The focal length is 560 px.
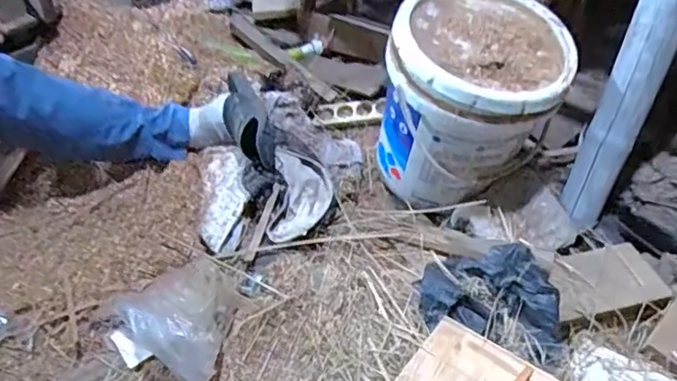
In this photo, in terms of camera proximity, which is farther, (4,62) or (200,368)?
(4,62)

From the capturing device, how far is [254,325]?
0.876 m

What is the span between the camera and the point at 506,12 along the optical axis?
38.23 inches

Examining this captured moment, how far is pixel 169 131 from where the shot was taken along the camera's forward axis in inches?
42.34

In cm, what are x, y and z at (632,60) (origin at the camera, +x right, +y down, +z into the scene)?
(46.1, -20.2, 88.7)

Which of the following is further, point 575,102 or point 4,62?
point 575,102

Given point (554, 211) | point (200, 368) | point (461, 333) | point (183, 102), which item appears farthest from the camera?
point (183, 102)

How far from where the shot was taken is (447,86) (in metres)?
0.834

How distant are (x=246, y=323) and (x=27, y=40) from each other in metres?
0.744

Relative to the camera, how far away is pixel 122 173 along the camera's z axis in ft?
3.550

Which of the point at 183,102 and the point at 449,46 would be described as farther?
the point at 183,102

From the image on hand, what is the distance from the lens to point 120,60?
3.963 ft

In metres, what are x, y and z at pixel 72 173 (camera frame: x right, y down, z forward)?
(-0.503, -0.031, 1.054)

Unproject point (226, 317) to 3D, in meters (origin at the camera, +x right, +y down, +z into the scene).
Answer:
(-0.176, 0.200, 0.873)

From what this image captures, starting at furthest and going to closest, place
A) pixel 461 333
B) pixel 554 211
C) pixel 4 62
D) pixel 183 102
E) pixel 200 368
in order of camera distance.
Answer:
pixel 183 102
pixel 554 211
pixel 4 62
pixel 200 368
pixel 461 333

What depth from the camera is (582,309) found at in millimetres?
899

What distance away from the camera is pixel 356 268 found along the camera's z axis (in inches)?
37.77

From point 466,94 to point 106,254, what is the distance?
0.650 meters

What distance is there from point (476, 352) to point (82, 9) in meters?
1.081

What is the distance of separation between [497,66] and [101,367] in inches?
29.88

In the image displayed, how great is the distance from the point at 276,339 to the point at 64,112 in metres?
0.534

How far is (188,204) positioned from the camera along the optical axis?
40.13 inches

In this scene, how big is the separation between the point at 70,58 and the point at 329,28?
57.8cm
